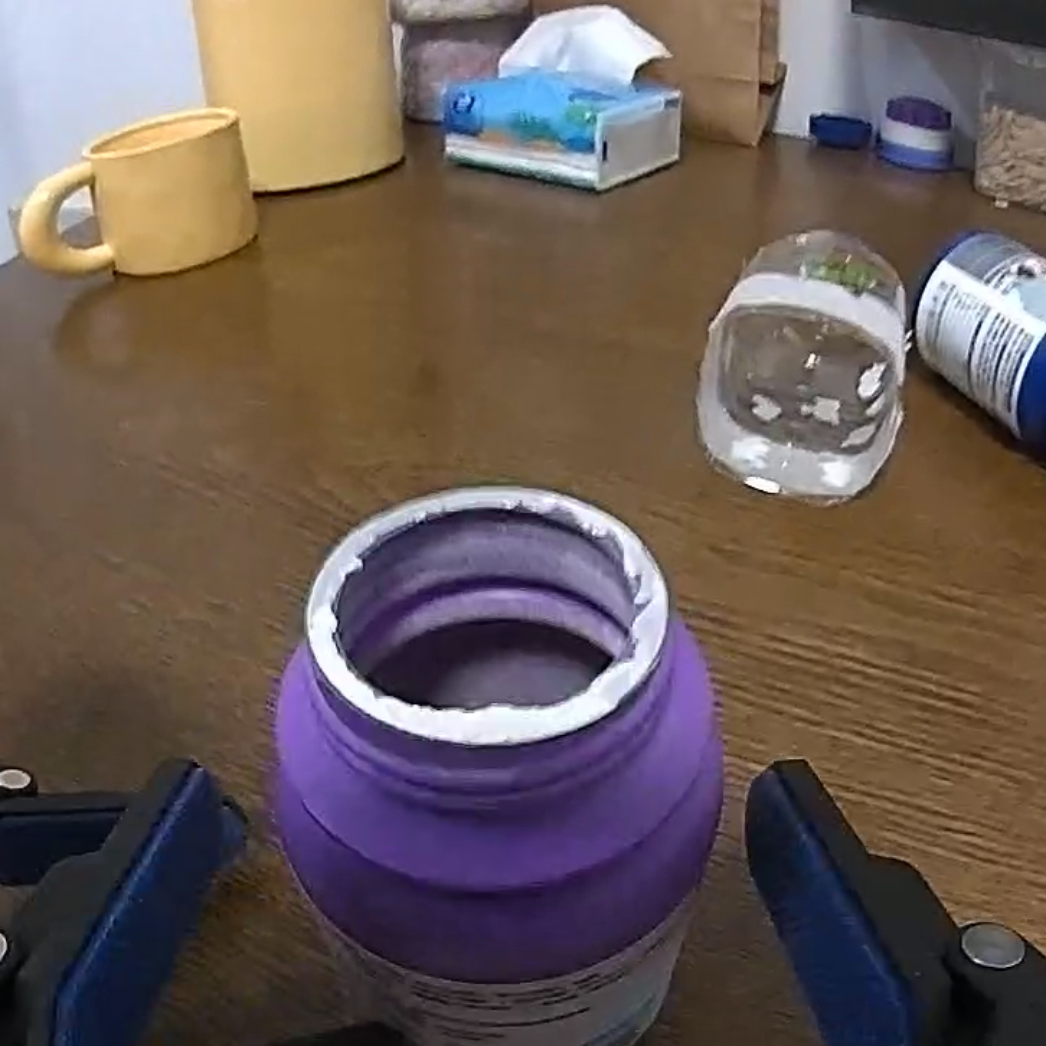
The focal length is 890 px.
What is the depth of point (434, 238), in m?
0.467
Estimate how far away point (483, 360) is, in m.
0.349
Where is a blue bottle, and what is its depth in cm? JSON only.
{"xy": [1029, 337], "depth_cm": 25.3}
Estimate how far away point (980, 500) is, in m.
0.263
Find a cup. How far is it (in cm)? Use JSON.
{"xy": [173, 176], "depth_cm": 42.8}
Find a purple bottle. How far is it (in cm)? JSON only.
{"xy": [565, 793], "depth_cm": 9.0}
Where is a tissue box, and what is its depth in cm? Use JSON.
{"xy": [533, 123], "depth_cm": 51.6}
